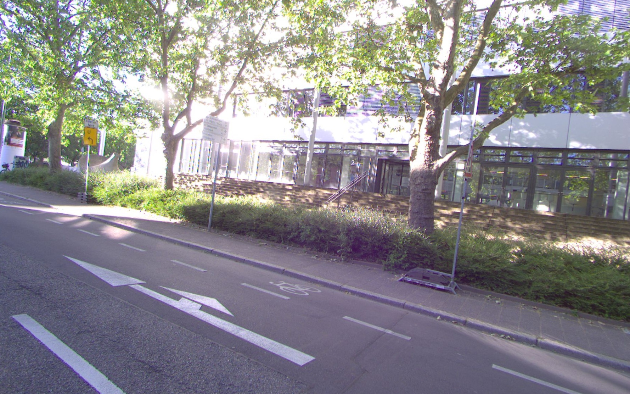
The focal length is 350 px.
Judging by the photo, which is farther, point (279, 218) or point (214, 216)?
point (214, 216)

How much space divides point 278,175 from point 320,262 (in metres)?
21.6

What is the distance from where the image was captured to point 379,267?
8.35 meters

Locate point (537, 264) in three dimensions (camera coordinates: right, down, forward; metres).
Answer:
(4.76, 1.37, 7.47)

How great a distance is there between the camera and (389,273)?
8.09 metres

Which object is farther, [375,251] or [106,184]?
[106,184]

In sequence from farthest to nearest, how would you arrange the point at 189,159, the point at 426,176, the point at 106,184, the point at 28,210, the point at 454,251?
the point at 189,159 → the point at 106,184 → the point at 28,210 → the point at 426,176 → the point at 454,251

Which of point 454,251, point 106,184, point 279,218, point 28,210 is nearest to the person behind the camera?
point 454,251

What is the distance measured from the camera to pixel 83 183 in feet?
51.8

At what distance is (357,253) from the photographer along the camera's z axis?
9196 millimetres

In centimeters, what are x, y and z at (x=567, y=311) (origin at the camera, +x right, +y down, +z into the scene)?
(466, 203, 646)

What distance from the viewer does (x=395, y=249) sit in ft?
27.2

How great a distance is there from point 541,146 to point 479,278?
13373mm

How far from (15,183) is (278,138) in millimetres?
16417

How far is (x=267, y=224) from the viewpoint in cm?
1057

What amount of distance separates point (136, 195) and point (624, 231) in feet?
59.2

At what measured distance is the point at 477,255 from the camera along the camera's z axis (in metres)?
7.74

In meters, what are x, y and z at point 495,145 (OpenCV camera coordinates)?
(9.70, -2.64, 18.91)

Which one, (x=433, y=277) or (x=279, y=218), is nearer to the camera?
(x=433, y=277)

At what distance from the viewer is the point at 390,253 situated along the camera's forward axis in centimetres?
831

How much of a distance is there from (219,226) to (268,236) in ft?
6.63

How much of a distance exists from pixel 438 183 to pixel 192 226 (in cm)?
807

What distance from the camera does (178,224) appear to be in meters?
12.3
